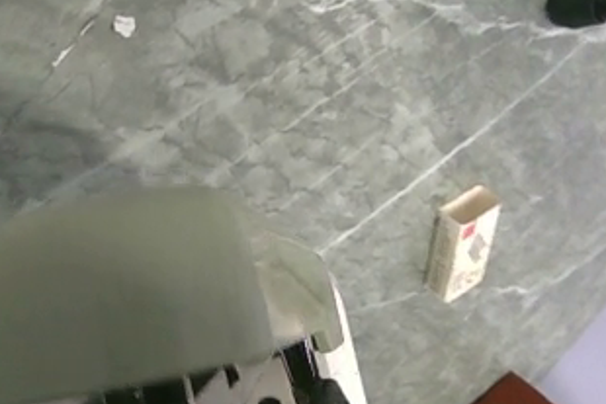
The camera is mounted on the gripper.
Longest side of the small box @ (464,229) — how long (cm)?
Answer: I make the small box @ (464,229) about 6.1 cm.
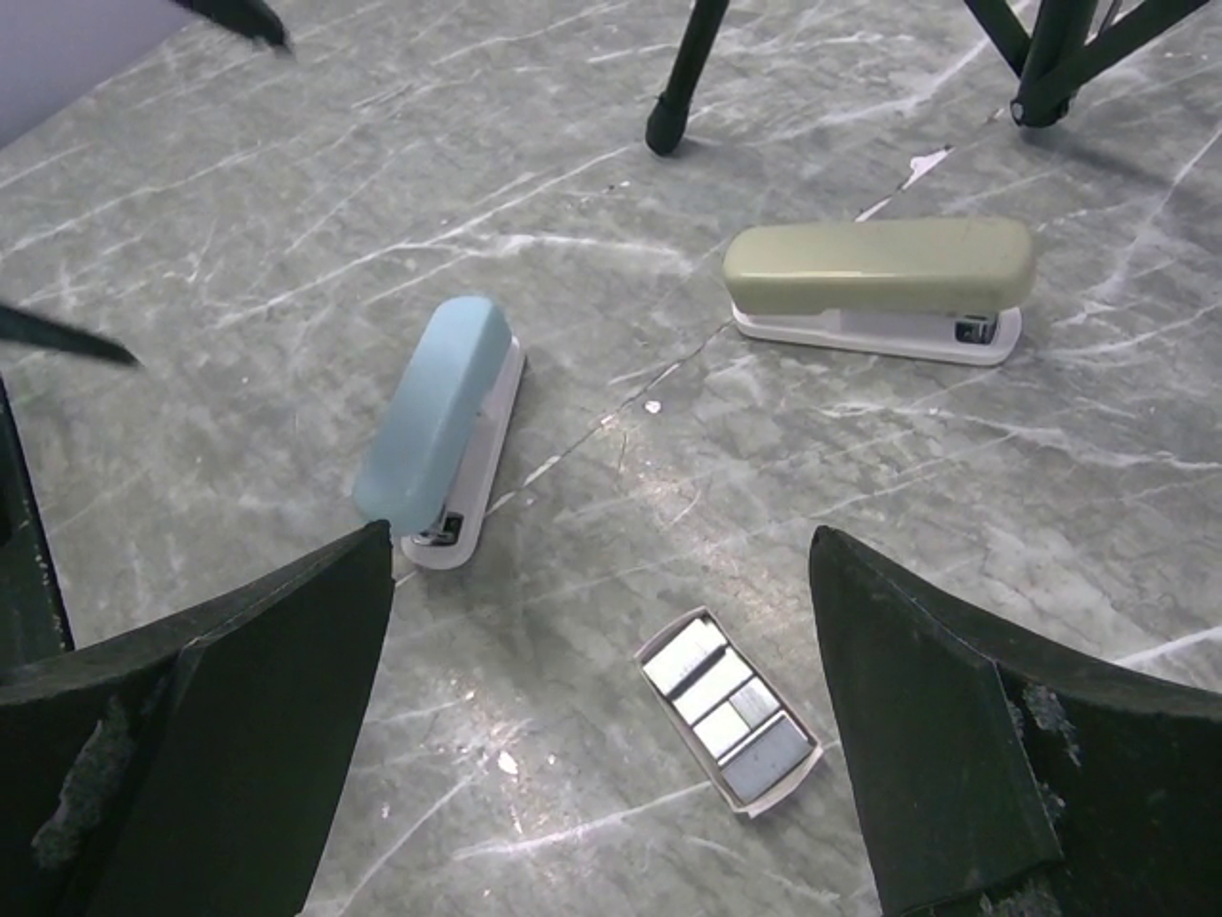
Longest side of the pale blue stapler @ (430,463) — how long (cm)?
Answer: I make the pale blue stapler @ (430,463) about 10.5 cm.
